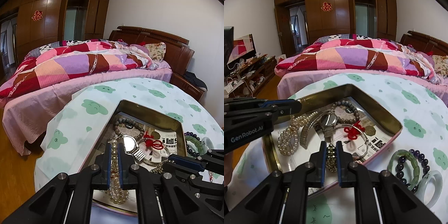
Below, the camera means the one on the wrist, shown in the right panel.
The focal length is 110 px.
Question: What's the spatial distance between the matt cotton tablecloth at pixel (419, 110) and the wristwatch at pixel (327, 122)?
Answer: 247mm or so.

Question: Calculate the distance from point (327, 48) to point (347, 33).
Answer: The distance is about 2394mm.

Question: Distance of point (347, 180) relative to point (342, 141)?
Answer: ~110mm

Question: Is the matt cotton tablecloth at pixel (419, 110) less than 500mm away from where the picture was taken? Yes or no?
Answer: Yes

